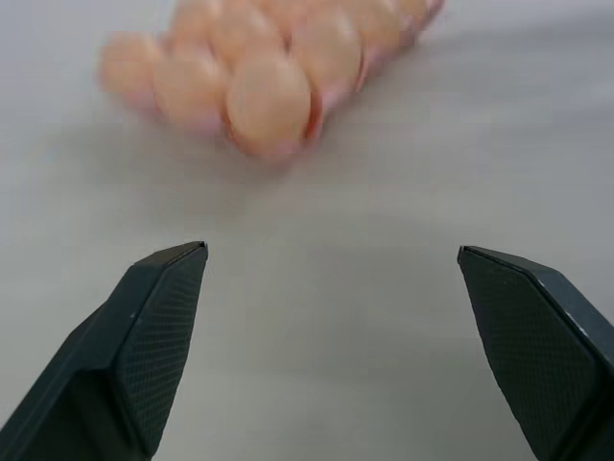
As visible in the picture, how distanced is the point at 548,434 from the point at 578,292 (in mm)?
26

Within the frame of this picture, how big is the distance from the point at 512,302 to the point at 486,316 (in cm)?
1.2

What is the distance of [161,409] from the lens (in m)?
0.070

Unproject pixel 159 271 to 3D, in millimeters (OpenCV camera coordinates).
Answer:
(-28, 8, 72)

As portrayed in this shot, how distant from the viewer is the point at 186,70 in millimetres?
184

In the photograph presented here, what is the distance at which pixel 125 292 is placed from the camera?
68mm

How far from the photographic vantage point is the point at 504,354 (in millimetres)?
78

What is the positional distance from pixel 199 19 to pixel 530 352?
0.224m

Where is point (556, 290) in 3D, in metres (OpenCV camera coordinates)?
(0.046, 0.011, 0.068)

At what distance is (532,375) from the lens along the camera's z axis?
0.069m

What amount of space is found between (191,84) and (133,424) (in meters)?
0.163

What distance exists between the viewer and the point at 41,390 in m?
0.054

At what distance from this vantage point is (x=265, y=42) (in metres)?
0.201

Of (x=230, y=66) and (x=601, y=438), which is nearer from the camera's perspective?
(x=601, y=438)

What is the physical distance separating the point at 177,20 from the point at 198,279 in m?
0.189

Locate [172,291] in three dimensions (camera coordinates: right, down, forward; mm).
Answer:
(-27, 12, 75)

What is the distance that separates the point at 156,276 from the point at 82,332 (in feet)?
0.050

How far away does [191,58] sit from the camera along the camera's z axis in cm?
18.7

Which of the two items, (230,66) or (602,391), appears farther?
(230,66)

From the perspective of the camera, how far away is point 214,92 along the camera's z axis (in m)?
0.186
